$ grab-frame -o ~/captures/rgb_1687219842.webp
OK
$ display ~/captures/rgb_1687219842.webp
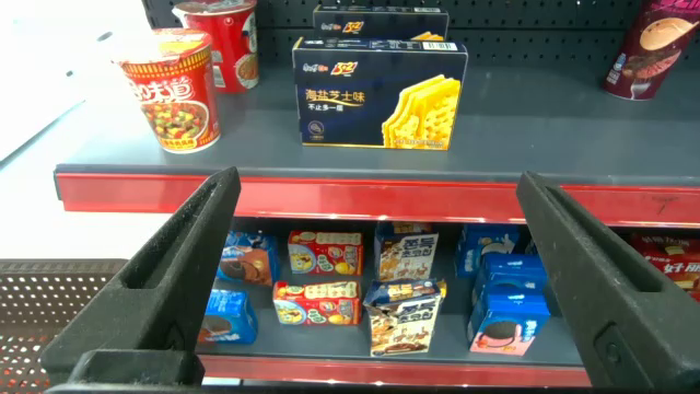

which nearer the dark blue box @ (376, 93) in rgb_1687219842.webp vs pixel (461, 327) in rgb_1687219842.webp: the dark blue box @ (376, 93) in rgb_1687219842.webp
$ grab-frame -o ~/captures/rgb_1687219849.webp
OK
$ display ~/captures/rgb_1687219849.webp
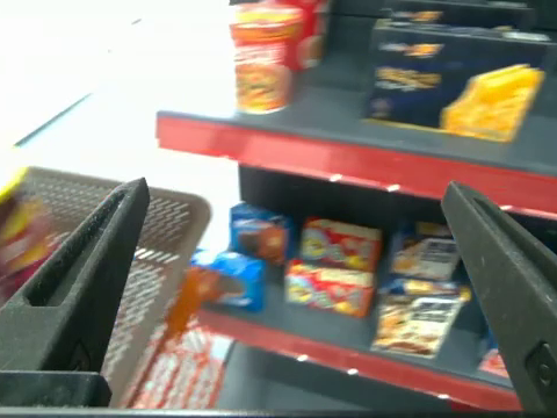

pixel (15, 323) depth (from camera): 7.3cm
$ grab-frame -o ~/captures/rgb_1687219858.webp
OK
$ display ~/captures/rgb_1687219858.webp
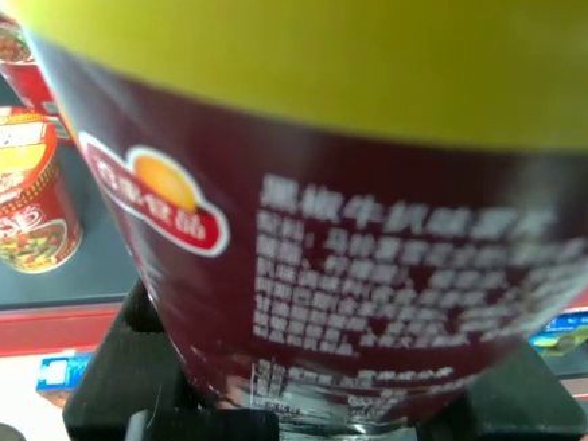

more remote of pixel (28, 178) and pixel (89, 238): pixel (89, 238)
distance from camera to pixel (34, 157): 26.9cm
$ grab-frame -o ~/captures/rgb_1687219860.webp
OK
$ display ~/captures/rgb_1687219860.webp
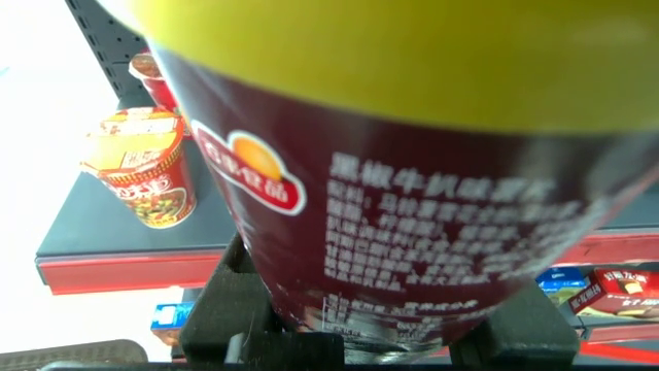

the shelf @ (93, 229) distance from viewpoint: 35.5cm
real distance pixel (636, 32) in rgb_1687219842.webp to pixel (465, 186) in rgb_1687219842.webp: 32.7cm
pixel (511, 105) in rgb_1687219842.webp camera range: 46.5cm
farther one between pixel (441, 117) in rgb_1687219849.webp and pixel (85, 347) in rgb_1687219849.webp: pixel (441, 117) in rgb_1687219849.webp
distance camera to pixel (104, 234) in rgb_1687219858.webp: 35.5cm
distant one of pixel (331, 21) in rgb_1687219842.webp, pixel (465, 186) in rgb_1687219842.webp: pixel (331, 21) in rgb_1687219842.webp
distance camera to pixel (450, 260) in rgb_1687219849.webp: 68.4cm
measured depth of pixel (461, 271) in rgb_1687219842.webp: 71.1cm
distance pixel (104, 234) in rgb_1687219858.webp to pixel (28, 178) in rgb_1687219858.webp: 10.3cm
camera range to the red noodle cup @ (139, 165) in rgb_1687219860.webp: 28.7cm
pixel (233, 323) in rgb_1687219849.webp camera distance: 72.0cm
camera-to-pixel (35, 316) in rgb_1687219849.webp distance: 7.4cm
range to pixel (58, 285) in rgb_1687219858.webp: 32.5cm
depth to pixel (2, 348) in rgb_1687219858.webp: 32.4cm
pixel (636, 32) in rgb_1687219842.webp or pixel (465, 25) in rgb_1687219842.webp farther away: pixel (465, 25) in rgb_1687219842.webp
